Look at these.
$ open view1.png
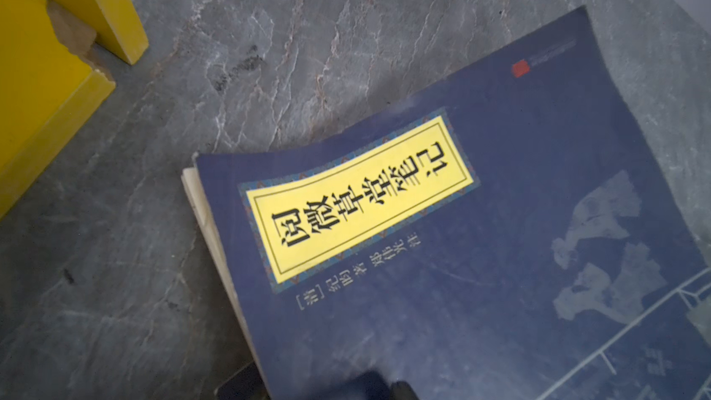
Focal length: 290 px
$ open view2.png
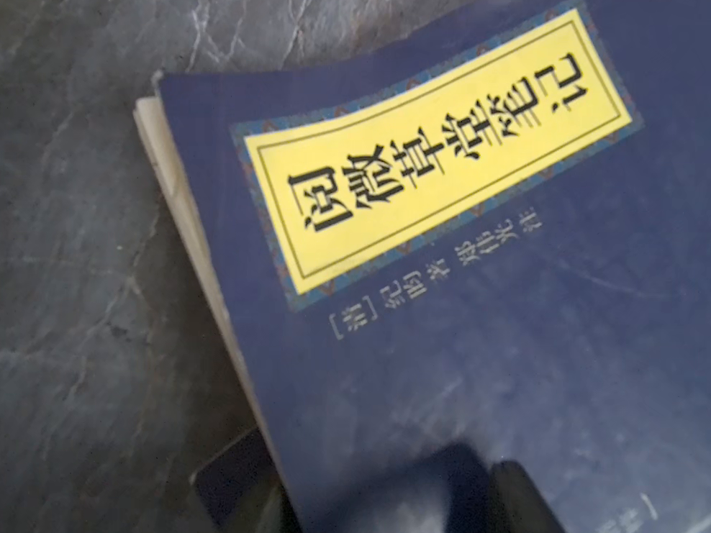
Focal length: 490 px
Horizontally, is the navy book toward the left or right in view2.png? Right.
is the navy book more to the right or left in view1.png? Right.
